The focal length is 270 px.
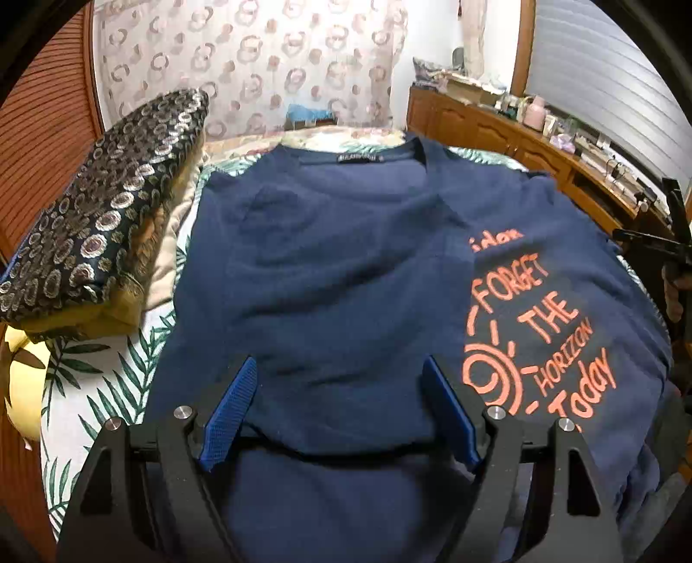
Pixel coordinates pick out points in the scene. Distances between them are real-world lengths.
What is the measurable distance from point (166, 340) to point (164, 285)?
0.156 ft

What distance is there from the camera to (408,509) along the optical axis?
3.06 inches

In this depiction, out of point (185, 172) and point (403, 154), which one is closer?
point (185, 172)

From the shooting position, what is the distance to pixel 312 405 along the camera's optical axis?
0.342 ft

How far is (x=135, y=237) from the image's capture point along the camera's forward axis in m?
0.12

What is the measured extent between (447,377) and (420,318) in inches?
2.11

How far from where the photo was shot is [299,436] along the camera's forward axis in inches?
3.75

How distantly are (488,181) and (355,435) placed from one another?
0.31 m

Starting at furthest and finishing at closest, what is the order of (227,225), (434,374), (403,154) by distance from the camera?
1. (403,154)
2. (227,225)
3. (434,374)

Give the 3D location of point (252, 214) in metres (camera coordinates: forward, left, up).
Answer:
(0.197, 0.067, 0.060)

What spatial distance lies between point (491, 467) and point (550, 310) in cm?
15.8

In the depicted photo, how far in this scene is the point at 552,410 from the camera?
10.3 cm

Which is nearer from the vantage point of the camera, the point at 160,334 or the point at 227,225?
the point at 160,334

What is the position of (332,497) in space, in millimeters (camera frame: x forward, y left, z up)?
(83, 2, -82)

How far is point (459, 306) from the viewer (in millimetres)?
148

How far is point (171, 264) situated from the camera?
164 mm

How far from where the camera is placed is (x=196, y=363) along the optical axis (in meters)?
0.11

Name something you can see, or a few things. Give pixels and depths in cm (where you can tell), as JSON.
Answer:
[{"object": "dark patterned cushion", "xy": [100, 225]}, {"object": "slatted wooden door", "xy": [39, 143]}, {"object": "navy T-shirt", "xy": [329, 277], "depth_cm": 15.3}]
